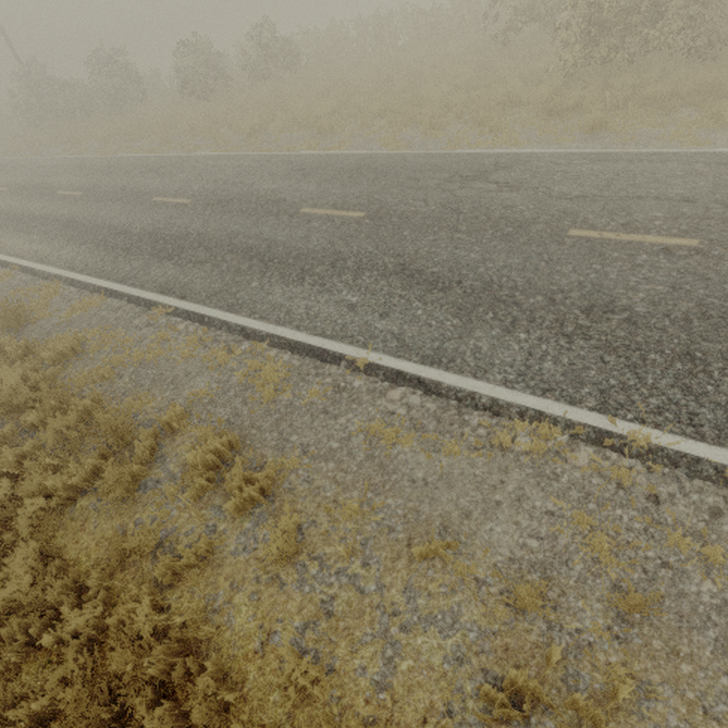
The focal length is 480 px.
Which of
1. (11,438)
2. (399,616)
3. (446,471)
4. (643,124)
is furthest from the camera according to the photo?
(643,124)

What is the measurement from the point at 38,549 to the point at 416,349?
5.24 meters

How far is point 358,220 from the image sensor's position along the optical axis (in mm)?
9912

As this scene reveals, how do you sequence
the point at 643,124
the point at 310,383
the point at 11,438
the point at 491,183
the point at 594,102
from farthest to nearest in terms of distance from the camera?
the point at 594,102 > the point at 643,124 > the point at 491,183 > the point at 11,438 > the point at 310,383

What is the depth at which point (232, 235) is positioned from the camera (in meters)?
10.8

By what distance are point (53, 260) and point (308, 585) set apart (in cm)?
1182

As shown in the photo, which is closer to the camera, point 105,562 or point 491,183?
point 105,562

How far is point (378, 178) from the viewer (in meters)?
11.4

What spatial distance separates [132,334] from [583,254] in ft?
26.3

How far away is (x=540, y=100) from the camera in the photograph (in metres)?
12.8

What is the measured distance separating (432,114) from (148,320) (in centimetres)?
1078

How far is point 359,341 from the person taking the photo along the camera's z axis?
7.12 metres

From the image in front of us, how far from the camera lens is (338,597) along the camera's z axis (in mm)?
4577

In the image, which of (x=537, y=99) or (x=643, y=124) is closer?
(x=643, y=124)

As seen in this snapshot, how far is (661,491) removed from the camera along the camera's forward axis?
15.4 feet

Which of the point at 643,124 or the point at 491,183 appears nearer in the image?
the point at 491,183

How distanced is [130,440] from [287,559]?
3.26 metres

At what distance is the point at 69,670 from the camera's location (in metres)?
4.35

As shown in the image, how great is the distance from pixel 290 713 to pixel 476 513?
2.44 meters

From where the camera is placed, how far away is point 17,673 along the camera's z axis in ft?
15.9

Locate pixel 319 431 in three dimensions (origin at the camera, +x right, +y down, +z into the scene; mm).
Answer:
(-592, 876, 6200)

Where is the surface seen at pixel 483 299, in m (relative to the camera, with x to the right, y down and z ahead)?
(1.76, -0.95, 7.11)

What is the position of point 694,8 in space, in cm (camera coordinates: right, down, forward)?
(753, -812, 1114)
